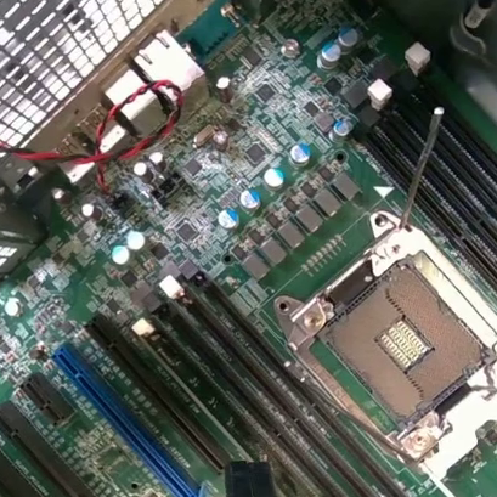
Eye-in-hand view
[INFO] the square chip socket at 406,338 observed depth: 21 centimetres
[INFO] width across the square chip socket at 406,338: 9 centimetres
